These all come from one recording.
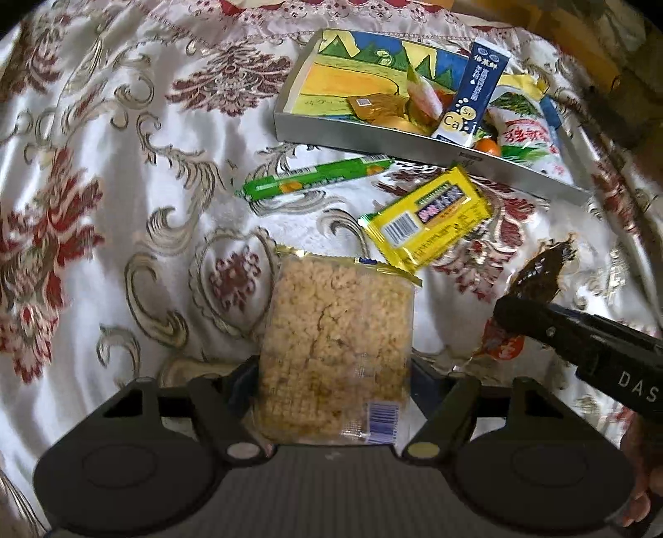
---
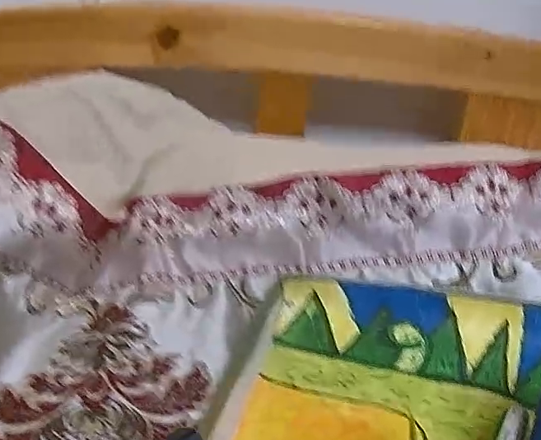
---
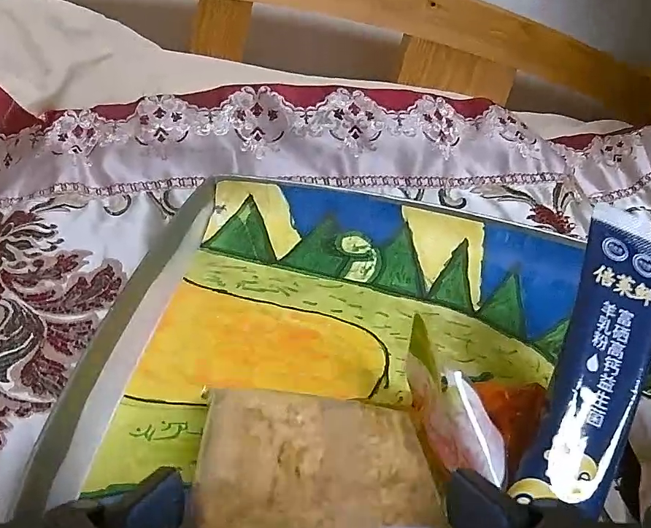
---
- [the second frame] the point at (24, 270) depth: 44.4 cm
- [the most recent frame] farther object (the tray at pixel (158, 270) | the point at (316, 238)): The point at (316, 238)
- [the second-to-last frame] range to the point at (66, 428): 35.9 cm
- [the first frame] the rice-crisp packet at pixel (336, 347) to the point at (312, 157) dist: 19.7 cm
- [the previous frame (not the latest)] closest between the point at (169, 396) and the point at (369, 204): The point at (169, 396)
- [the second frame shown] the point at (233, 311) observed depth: 45.6 cm
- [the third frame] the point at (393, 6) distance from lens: 45.4 cm
